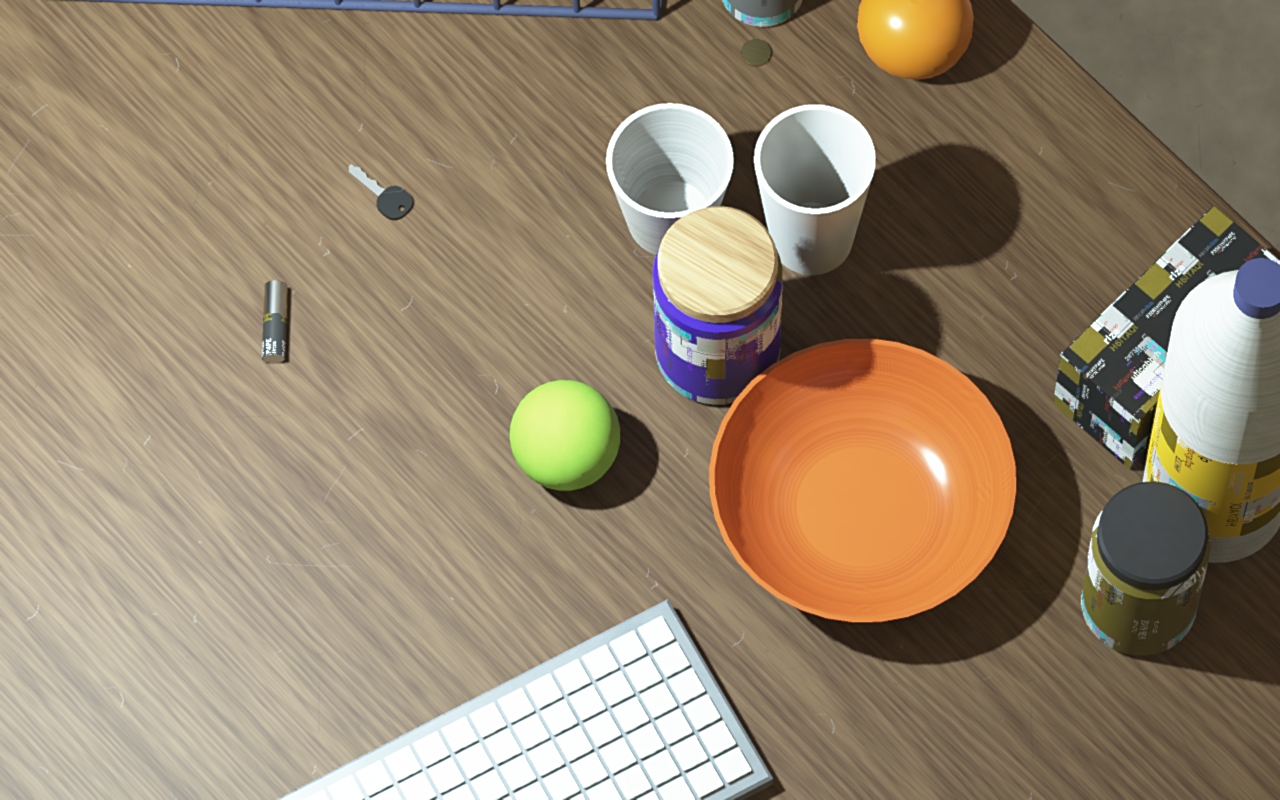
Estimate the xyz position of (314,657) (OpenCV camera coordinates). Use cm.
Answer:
(-19.6, 15.5, 320.9)

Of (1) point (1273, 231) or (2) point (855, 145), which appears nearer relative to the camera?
(2) point (855, 145)

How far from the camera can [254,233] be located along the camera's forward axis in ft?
10.89

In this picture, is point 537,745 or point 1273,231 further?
point 1273,231

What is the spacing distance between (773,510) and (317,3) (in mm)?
449

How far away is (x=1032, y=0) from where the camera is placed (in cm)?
433.6

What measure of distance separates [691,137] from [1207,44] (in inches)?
44.44

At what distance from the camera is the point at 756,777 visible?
3161 millimetres

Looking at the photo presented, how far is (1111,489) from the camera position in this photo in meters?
3.25

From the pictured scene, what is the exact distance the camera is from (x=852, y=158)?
325.1cm

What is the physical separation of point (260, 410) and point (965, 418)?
1.416 ft

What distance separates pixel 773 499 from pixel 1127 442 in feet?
0.71

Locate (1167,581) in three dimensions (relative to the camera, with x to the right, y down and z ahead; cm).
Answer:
(30.6, 10.5, 309.5)

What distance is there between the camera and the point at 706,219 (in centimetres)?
317.2

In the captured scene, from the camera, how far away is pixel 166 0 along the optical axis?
337.9 centimetres

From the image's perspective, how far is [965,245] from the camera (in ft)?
10.86
